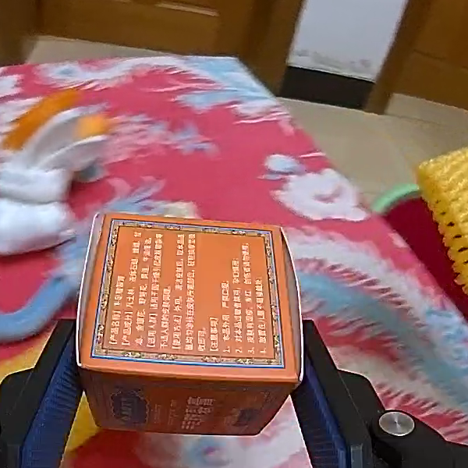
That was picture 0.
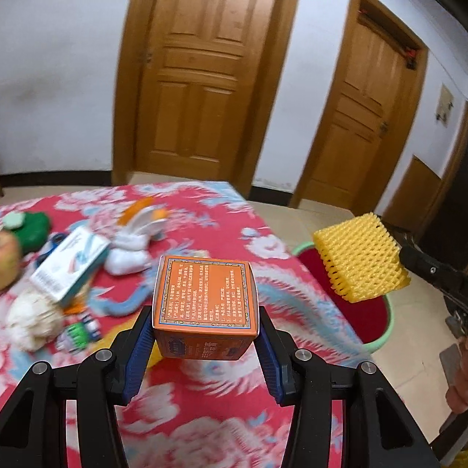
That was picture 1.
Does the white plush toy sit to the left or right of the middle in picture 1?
Left
